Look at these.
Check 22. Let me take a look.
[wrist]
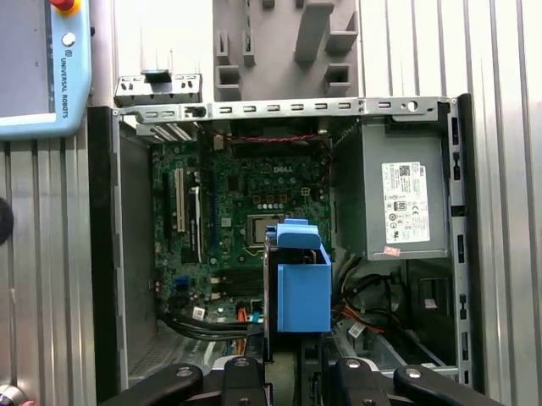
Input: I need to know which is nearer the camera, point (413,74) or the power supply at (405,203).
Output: the power supply at (405,203)
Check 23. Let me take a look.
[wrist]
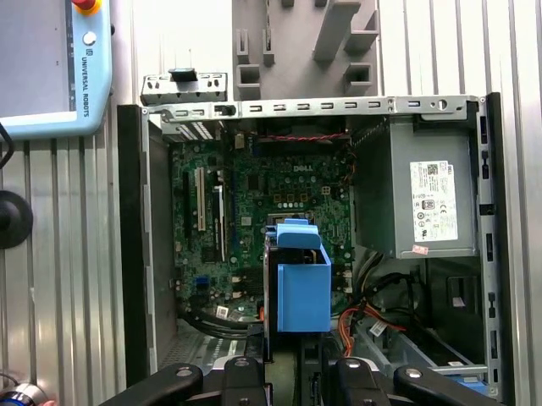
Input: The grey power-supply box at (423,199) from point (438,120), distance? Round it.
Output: 8 cm
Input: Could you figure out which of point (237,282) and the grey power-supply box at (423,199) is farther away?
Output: point (237,282)
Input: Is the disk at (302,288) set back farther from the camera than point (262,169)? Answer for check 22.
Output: no
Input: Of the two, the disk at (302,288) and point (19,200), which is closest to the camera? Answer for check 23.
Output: the disk at (302,288)
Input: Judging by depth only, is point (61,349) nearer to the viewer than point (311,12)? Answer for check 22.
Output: no
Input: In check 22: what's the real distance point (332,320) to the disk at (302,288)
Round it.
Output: 35 cm
